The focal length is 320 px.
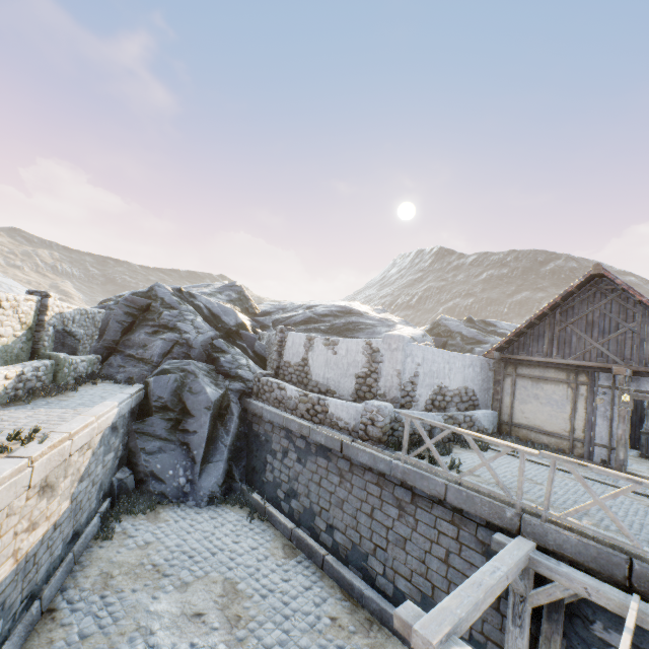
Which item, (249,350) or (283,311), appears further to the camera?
(283,311)

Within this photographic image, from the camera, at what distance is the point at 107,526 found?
9.07 metres

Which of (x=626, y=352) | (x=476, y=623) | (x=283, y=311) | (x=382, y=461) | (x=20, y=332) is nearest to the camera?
(x=476, y=623)

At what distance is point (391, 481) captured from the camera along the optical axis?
26.5 ft

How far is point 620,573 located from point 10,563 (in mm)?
9461

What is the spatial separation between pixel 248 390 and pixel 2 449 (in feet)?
28.1

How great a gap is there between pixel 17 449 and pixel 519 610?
866cm

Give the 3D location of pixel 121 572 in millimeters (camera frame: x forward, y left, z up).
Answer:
(7625, 4778, -5826)

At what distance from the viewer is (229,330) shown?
16.1 m

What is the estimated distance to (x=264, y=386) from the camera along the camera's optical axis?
1324cm

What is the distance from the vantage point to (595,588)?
4480 millimetres

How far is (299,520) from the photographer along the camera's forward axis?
32.1ft

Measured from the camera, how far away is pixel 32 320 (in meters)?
10.7

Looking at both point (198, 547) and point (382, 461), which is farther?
point (198, 547)

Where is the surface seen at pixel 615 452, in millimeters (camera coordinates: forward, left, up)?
(9523, -8526, -3765)

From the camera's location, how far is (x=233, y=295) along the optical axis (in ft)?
77.4

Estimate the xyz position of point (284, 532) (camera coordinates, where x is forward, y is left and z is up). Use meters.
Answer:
(9.84, 1.21, -6.32)

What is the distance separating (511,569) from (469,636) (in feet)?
9.17

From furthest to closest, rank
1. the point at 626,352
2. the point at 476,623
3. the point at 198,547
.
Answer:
the point at 626,352 → the point at 198,547 → the point at 476,623

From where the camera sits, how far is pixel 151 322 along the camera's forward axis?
14.9 metres

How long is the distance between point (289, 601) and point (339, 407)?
476 centimetres

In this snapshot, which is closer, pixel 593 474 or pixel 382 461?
pixel 382 461

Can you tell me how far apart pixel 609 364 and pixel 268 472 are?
11.4 metres
